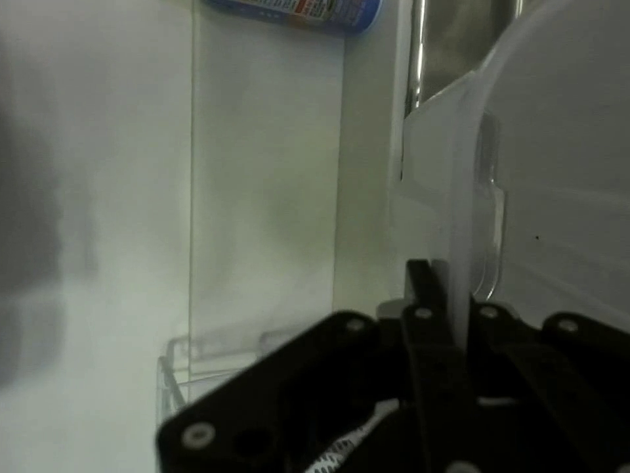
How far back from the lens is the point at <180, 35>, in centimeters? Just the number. 42.5
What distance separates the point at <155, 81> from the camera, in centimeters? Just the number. 42.2
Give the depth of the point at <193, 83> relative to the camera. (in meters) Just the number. 0.438
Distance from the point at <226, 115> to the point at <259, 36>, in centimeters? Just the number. 8.0
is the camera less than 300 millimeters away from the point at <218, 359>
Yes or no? no
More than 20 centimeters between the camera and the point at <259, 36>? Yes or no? yes
